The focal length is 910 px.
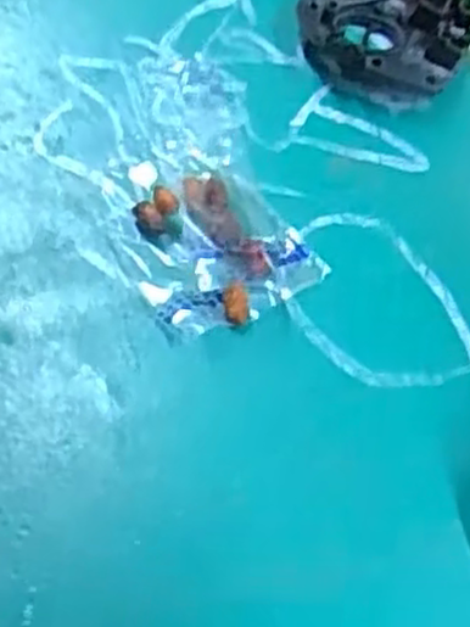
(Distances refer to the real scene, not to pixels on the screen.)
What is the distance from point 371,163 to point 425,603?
154 millimetres

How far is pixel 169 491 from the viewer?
25.9cm

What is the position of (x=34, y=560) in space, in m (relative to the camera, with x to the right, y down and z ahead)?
(-0.056, 0.069, 0.246)

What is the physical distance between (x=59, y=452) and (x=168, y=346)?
4.8 centimetres

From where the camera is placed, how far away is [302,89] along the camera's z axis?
1.117 ft

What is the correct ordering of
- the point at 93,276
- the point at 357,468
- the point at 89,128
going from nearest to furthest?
the point at 357,468 < the point at 93,276 < the point at 89,128

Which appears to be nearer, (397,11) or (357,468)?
(357,468)

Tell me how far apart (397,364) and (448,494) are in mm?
46

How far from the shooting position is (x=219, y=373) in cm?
28.0

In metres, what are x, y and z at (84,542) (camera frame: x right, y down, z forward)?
(-0.042, 0.065, 0.249)

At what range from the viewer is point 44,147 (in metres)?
0.319

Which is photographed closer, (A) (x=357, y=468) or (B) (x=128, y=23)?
(A) (x=357, y=468)

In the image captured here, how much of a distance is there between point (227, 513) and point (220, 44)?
178 mm

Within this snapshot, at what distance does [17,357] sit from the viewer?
277mm

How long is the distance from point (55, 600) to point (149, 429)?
0.057 meters

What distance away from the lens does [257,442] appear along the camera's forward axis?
26.9 centimetres

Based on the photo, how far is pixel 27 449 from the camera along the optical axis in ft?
0.860

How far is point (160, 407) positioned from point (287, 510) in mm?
49

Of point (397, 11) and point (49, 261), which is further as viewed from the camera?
point (397, 11)

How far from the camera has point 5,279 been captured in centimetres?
29.0

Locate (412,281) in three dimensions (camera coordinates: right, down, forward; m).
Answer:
(0.056, -0.009, 0.299)

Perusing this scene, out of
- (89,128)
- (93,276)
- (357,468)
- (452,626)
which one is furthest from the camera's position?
(89,128)

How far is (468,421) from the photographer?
0.271 metres
